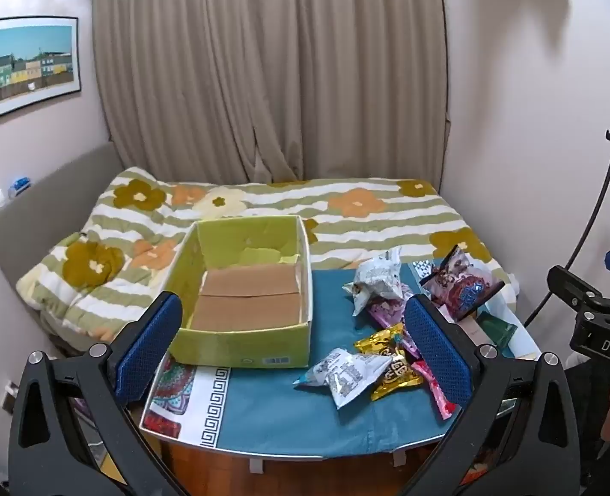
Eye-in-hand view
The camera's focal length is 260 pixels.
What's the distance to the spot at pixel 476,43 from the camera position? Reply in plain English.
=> In this image, the depth of the spot at pixel 476,43 is roughly 0.777 meters.
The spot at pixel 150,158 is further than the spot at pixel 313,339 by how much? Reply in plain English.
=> The distance from the camera to the spot at pixel 150,158 exceeds that to the spot at pixel 313,339 by 0.934 meters.
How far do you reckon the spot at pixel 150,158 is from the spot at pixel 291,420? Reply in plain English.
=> From the spot at pixel 150,158 to the spot at pixel 291,420 it is 1.653 meters.
